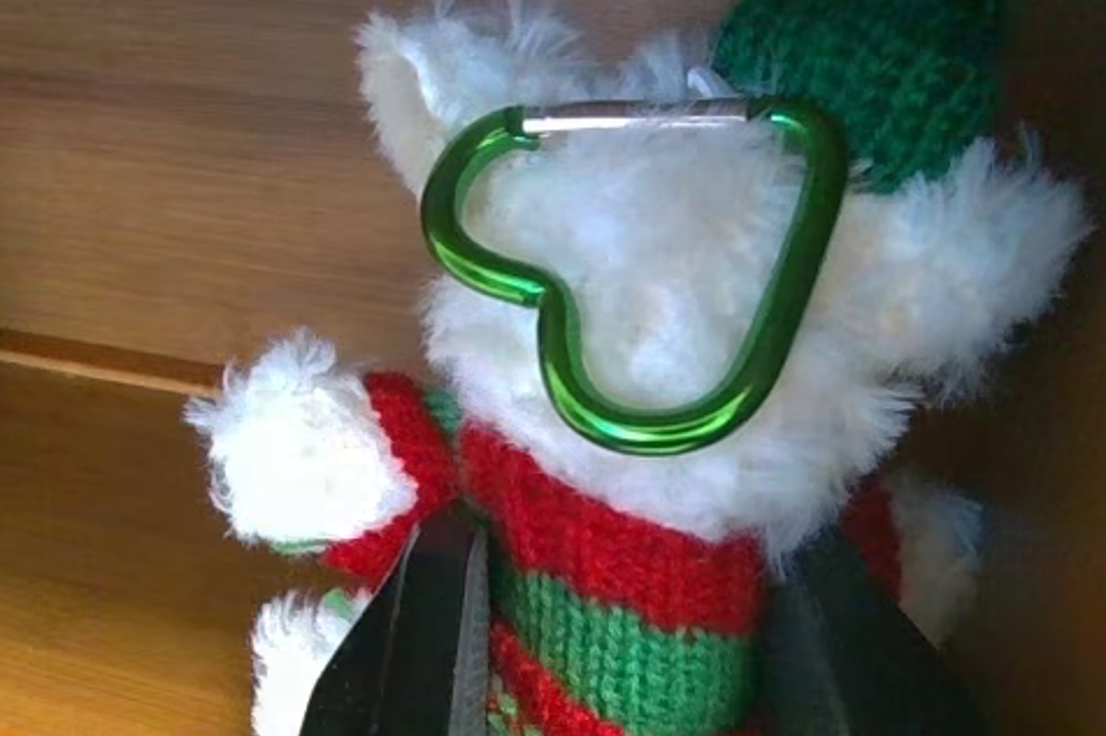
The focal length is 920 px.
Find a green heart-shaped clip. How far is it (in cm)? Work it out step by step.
Location: (619, 428)
Edge pixels: (465, 283), (818, 273)
Size in pixels = √((818 - 465)² + (283 - 273)²) = 353 px
Actual size ≈ 3.1 cm
Distance from the camera = focal length × actual size / size in pixels = 920 × 3.1 / 353 = 8.1 cm
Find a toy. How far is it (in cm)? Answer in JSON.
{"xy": [633, 558], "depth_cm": 8.3}
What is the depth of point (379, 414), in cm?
10.2
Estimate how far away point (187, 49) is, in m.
0.238
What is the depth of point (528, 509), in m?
0.088
